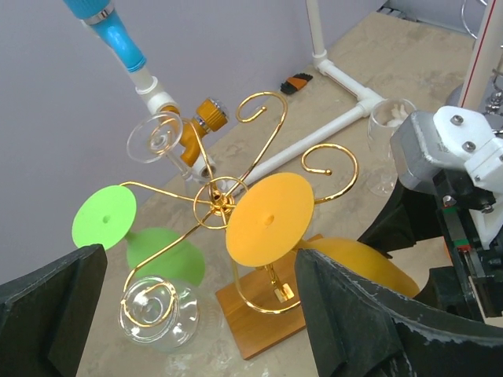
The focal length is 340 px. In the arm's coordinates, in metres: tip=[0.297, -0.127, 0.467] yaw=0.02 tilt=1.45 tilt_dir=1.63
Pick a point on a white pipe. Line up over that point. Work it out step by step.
White pipe: at (497, 17)
Going straight down, the gripper lands at: (317, 369)
Error right in the picture ≈ 0.273 m
Error up in the picture ≈ 0.295 m
Picture right, in the arm's axes = (cos(yaw), sin(yaw)) = (cos(0.02), sin(0.02)) = (1.000, 0.020)
Picture up, in the arm's axes = (-sin(yaw), cos(yaw)) = (-0.020, 1.000)
Move = error right × picture right + error up × picture up = 0.273 × (1.000, 0.020) + 0.295 × (-0.020, 1.000) = (0.267, 0.300) m
Target = tip + move = (0.297, -0.127) + (0.267, 0.300) = (0.564, 0.173) m
Length of the move = √(0.267² + 0.300²) = 0.402 m
Lined up already (within 0.02 m)? 0.402 ≥ 0.02, so no
